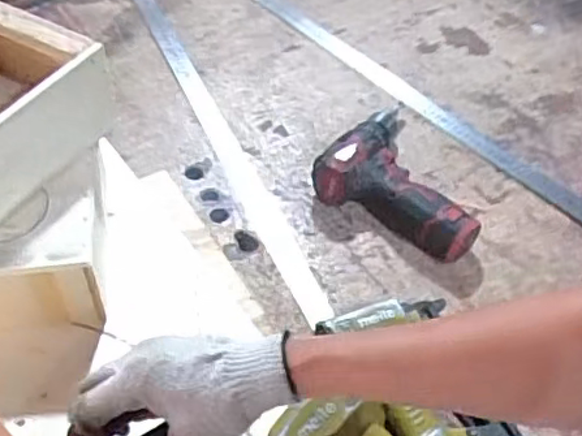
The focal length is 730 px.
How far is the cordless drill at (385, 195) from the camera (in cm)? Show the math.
Opposite edges: (353, 127), (452, 263)
Physical span ≈ 19.8 cm
Span in pixels = √((452 − 353)² + (263 − 127)²) = 168 px
Distance from the camera = focal length × physical span / span in pixels = 730 × 19.8 / 168 = 86.0 cm
